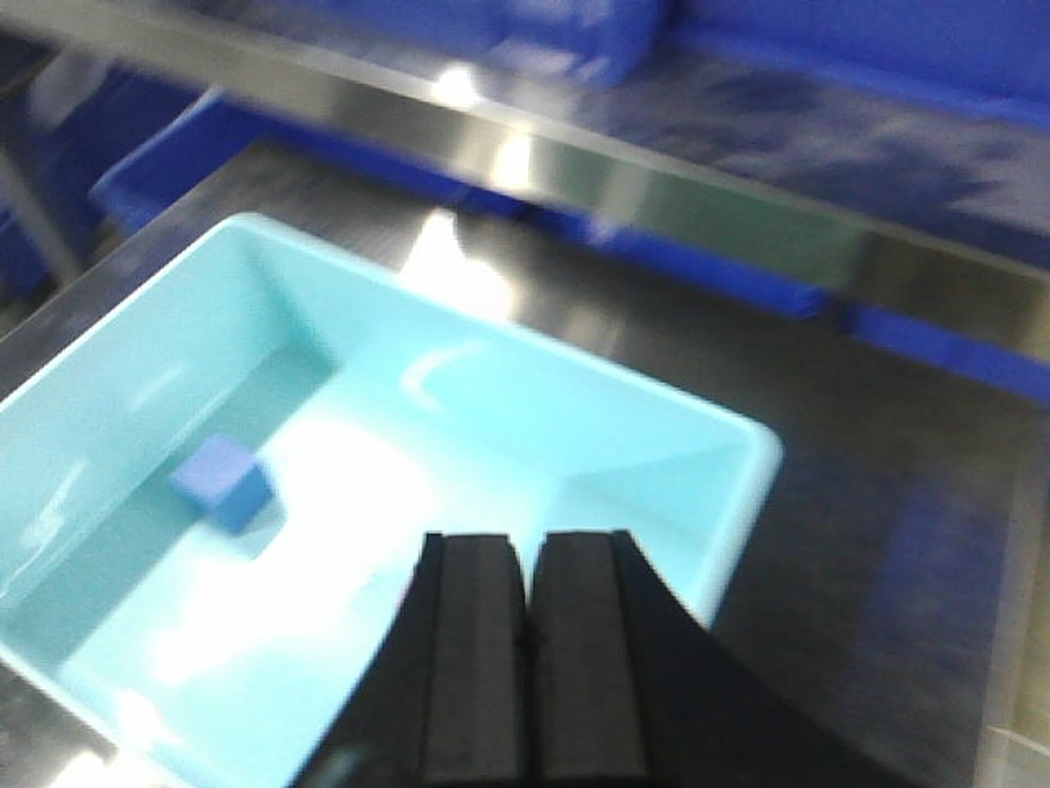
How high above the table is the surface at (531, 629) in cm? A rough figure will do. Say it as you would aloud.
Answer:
thirty centimetres
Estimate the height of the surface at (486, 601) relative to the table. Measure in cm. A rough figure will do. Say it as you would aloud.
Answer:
thirty centimetres
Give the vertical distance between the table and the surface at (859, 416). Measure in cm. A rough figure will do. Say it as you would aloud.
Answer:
zero centimetres
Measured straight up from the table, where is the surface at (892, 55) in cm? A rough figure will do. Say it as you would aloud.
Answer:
eleven centimetres
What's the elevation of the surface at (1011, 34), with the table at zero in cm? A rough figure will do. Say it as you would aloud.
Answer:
fourteen centimetres
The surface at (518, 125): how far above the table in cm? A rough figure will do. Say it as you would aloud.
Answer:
ten centimetres
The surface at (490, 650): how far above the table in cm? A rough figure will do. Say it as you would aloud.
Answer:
thirty-one centimetres
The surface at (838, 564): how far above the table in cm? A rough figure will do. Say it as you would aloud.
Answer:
zero centimetres
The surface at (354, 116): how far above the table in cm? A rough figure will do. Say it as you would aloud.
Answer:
seven centimetres
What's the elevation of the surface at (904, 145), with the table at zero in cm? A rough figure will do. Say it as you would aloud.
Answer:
nine centimetres
